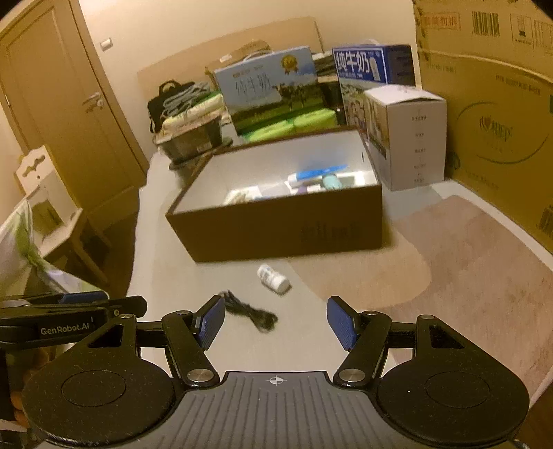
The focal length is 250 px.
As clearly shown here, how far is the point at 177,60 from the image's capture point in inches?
51.50

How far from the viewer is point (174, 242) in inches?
21.69

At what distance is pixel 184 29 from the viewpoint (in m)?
1.212

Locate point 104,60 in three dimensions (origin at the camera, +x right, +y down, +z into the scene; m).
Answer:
(-1.163, -1.213, 1.142)

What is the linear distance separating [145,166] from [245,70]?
1462mm

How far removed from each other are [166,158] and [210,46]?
0.953m

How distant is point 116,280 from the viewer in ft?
4.250

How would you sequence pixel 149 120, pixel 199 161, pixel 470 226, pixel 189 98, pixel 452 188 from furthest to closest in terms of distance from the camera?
1. pixel 149 120
2. pixel 189 98
3. pixel 199 161
4. pixel 452 188
5. pixel 470 226

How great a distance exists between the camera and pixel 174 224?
41.0cm

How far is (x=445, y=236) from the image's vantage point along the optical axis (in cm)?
35.9

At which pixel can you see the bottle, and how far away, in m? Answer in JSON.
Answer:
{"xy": [273, 278], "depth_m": 0.369}

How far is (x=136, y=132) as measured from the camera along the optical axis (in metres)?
1.547

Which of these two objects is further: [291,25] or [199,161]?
[291,25]

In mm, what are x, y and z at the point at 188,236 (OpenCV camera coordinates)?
(-148, -5, 424)

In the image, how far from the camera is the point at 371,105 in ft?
1.406

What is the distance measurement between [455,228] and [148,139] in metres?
1.884

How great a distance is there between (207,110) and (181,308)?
1.042 meters

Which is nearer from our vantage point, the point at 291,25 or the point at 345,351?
the point at 345,351
